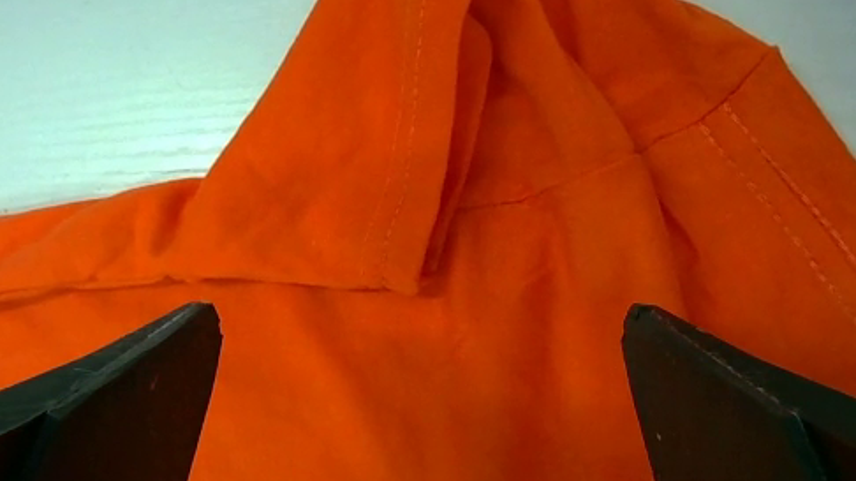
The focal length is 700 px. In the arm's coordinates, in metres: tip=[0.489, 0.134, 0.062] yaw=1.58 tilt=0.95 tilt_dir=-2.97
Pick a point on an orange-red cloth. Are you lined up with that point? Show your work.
Orange-red cloth: pixel (502, 145)
Spot straight below the gripper: (463, 308)
Error right in the picture ≈ 0.012 m
Error up in the picture ≈ 0.047 m
Picture right, in the arm's axes = (cos(yaw), sin(yaw)) = (cos(1.58), sin(1.58)) = (-0.009, 1.000)
Picture up, in the arm's axes = (-sin(yaw), cos(yaw)) = (-1.000, -0.009)
Move = error right * picture right + error up * picture up = 0.012 * (-0.009, 1.000) + 0.047 * (-1.000, -0.009) = (-0.047, 0.012) m
Target = tip + move = (0.489, 0.134) + (-0.047, 0.012) = (0.442, 0.146) m
Distance to move = sqrt((-0.047)^2 + 0.012^2) = 0.049 m
Lined up (within 0.02 m)? 0.049 >= 0.02, so no
